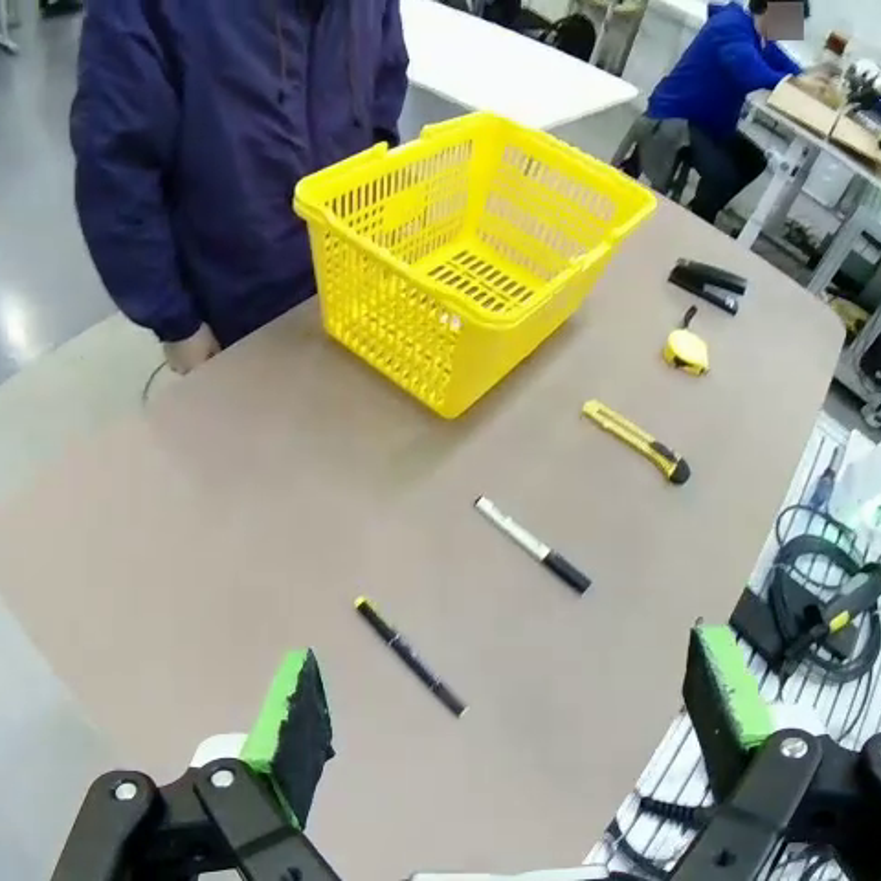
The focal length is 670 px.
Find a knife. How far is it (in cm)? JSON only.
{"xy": [635, 437], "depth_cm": 74.1}
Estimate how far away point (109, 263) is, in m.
0.747
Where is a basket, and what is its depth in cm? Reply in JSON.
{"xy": [472, 245], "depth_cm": 88.3}
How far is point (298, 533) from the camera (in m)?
0.590
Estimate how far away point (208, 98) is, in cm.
63.3
